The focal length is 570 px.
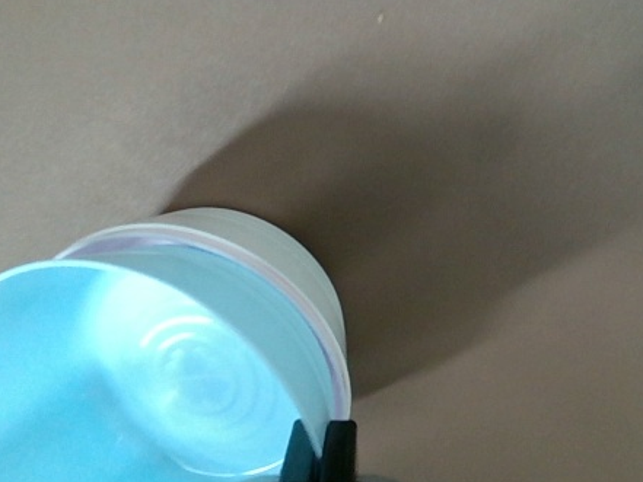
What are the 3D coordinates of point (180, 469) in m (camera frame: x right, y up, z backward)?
(-0.051, -0.083, -0.207)

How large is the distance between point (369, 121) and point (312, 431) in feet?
0.354

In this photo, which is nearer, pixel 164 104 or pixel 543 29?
pixel 543 29

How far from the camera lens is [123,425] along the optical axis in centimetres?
20.5

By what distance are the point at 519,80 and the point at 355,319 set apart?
10.9 centimetres

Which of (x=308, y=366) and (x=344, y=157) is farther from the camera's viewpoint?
(x=344, y=157)

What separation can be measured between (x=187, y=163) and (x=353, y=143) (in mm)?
66

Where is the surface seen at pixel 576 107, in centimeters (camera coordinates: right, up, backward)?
(8.4, 4.4, -18.1)

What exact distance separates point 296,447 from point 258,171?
0.109m

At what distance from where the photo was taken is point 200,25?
0.663 feet

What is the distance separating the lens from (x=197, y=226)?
7.72 inches

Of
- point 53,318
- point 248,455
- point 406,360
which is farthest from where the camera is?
point 406,360

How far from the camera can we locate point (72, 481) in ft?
0.619

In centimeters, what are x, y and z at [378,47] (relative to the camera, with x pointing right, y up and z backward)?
(1.9, 6.6, -19.0)

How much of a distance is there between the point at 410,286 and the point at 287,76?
9.1cm

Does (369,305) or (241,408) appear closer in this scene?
(241,408)

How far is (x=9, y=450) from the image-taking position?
179mm

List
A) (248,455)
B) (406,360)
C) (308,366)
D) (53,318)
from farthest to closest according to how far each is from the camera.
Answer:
1. (406,360)
2. (248,455)
3. (53,318)
4. (308,366)

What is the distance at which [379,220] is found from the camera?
0.695ft

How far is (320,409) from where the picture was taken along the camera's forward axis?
6.17 inches

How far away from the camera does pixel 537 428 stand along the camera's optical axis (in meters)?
0.229

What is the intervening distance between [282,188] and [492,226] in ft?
0.261

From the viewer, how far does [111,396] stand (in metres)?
0.206
